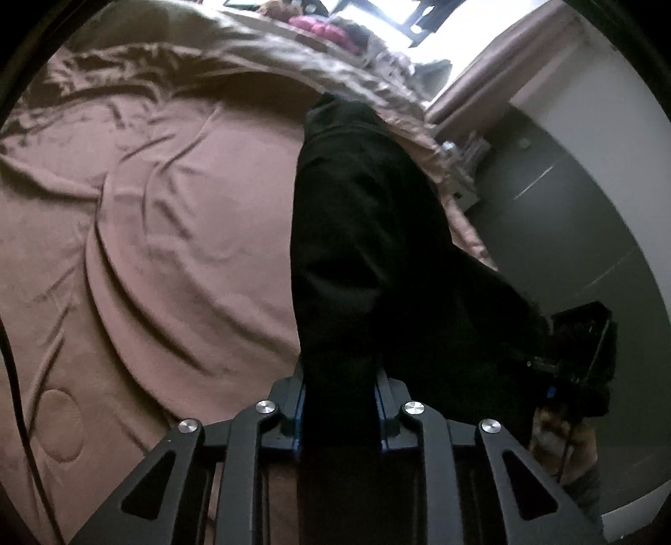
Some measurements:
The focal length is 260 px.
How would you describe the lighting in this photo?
Dim, with bright light at the top
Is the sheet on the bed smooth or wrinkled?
Wrinkled
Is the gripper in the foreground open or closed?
The gripper's jaws are open, with dark fabric between them.
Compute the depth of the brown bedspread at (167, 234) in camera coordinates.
198 millimeters.
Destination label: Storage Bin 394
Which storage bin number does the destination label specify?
Storage Bin 394
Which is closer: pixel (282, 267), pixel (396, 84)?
Pixel (282, 267).
